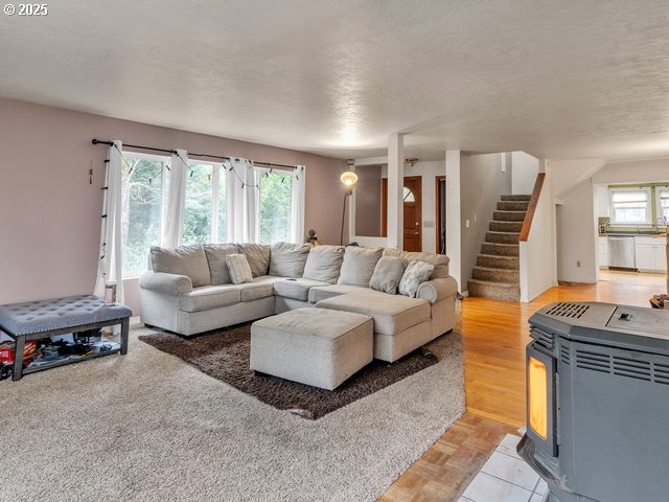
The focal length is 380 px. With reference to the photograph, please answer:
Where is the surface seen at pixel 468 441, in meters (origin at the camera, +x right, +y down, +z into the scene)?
(0.71, 1.01, 2.03)

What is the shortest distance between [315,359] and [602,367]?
1759 millimetres

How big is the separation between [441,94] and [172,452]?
3319 millimetres

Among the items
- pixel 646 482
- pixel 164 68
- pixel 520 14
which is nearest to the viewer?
pixel 646 482

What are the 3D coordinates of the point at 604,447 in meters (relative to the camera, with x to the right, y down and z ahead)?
(0.82, 0.59, 1.16)

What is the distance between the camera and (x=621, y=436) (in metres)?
1.14

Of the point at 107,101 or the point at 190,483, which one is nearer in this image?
the point at 190,483

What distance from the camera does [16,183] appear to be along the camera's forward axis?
11.9 feet

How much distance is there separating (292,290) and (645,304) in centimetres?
525

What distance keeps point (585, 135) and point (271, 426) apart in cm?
517

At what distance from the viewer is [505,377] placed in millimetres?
2945

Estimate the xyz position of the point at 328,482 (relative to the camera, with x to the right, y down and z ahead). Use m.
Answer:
(-0.03, 1.01, 1.67)

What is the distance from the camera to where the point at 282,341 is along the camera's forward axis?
273 centimetres

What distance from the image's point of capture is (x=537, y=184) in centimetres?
660

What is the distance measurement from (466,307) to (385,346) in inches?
110

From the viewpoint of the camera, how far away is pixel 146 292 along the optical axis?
4.17 metres

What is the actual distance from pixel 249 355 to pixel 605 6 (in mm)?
3346

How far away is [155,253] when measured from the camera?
13.7 feet

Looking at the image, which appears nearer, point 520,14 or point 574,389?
point 574,389

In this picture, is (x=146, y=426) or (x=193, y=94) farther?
(x=193, y=94)

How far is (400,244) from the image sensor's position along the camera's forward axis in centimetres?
499

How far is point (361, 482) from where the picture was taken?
1.68m

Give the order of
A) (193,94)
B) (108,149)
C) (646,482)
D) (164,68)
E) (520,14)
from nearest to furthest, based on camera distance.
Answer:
(646,482)
(520,14)
(164,68)
(193,94)
(108,149)
